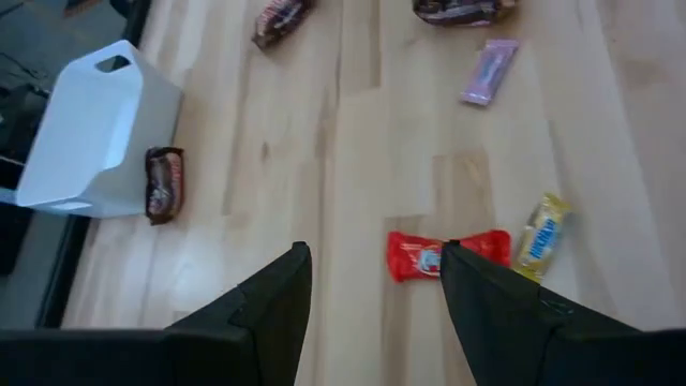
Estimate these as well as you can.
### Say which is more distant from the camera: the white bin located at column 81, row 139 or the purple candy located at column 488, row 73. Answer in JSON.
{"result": "white bin"}

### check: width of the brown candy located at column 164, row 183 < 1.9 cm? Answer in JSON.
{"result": false}

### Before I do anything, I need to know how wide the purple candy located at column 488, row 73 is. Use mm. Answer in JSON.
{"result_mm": 24}

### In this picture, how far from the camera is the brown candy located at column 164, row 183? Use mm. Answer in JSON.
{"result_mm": 379}

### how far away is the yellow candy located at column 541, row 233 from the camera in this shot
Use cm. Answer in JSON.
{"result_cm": 22.4}

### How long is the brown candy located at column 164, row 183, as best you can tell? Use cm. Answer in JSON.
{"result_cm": 8.7}

